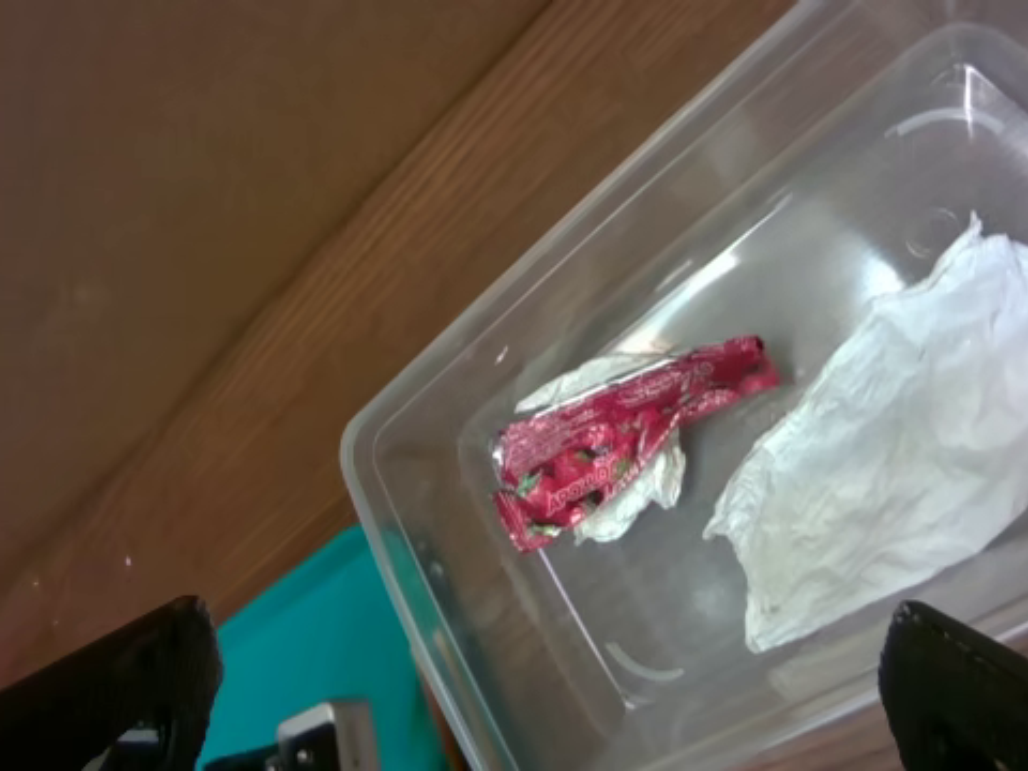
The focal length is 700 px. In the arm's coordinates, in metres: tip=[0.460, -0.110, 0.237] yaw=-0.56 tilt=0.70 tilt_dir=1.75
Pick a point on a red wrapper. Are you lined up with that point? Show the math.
Red wrapper: pixel (575, 450)
Going straight down, the gripper lands at: (816, 500)
Gap right in the picture ~ -0.099 m
Gap up in the picture ~ 0.019 m
Picture right, in the arm's axes = (cos(yaw), sin(yaw)) = (cos(-0.56), sin(-0.56)) = (0.847, -0.531)
Picture up, in the arm's axes = (-sin(yaw), cos(yaw)) = (0.531, 0.847)
Move = gap right * picture right + gap up * picture up = -0.099 * (0.847, -0.531) + 0.019 * (0.531, 0.847) = (-0.074, 0.069) m
New position = tip + move = (0.460, -0.110) + (-0.074, 0.069) = (0.386, -0.041) m
Length of the move = sqrt((-0.074)**2 + 0.069**2) = 0.101 m
Lined up (within 0.02 m)? 0.101 >= 0.02, so no
